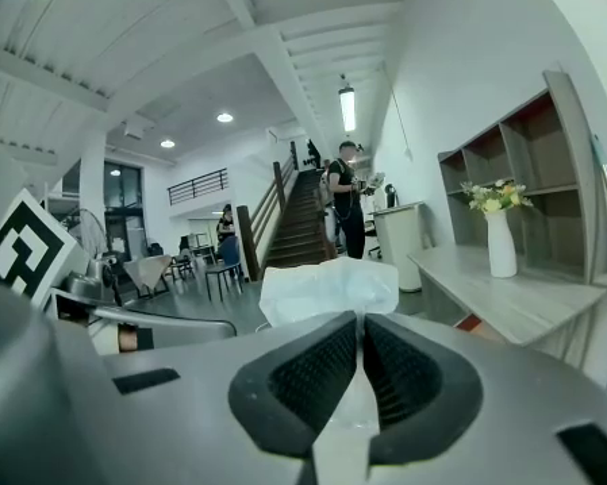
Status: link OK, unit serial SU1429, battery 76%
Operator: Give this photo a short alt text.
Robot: Gripper view of an indoor space with stairs
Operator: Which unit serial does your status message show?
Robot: The unit serial shown is SU1429.
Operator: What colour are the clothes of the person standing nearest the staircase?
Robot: The person is dressed in black.
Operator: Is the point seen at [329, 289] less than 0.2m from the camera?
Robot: yes
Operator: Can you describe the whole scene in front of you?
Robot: My gripper is in the foreground, with a crumpled, whitish, translucent item at its fingers. Beyond it is a bright, white-walled room with a staircase, people, chairs and tables. On the right, a vase of flowers stands on a desk with shelves.
